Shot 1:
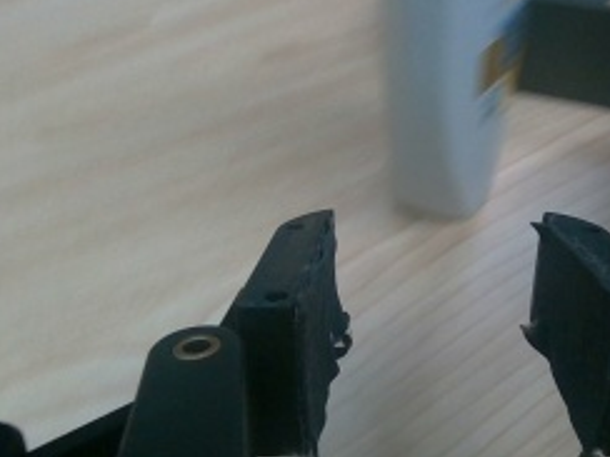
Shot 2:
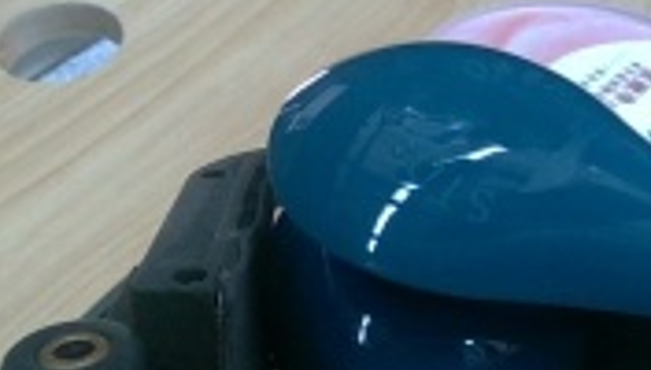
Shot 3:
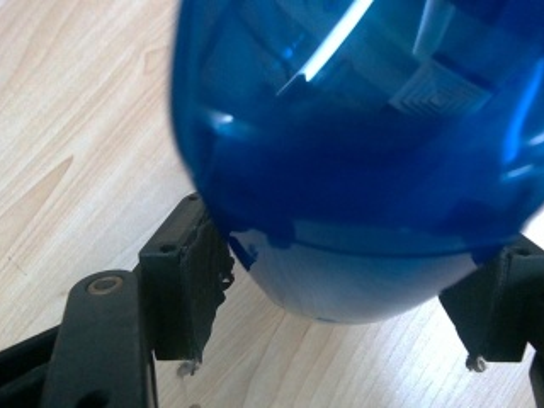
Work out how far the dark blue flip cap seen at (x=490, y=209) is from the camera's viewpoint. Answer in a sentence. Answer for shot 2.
I'd say 7.7 centimetres.
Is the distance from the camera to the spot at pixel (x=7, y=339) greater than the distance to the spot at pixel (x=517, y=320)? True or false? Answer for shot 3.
True.
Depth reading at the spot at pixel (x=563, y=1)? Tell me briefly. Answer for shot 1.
Somewhere near 16.8 centimetres.
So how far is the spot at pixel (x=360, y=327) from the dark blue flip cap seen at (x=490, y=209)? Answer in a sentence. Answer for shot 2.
That's roughly 2.0 centimetres.
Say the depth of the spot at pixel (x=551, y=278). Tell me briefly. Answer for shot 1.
About 9.2 centimetres from the camera.
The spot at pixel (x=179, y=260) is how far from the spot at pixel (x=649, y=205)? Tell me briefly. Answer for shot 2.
4.6 centimetres
